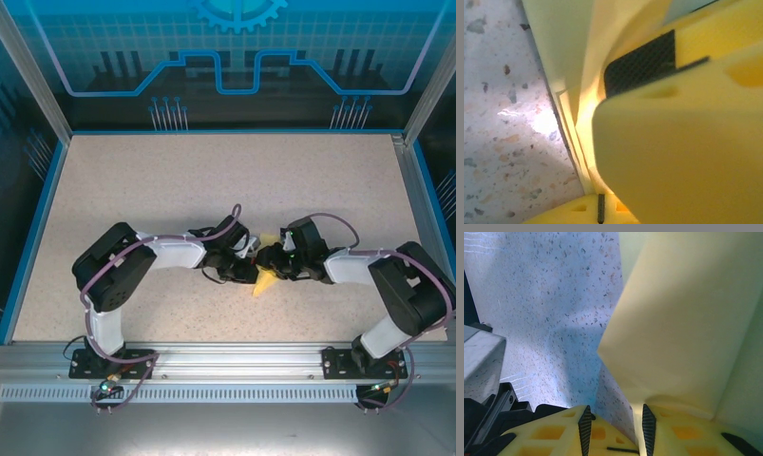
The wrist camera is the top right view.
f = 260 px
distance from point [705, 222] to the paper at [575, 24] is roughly 6 centimeters
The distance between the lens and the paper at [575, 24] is 7 centimeters.
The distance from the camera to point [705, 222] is 3 centimeters.
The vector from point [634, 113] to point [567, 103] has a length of 4 centimeters.
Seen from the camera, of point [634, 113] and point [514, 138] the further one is point [514, 138].
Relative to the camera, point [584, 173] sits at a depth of 9 centimeters.
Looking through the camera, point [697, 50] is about 7 centimeters away.
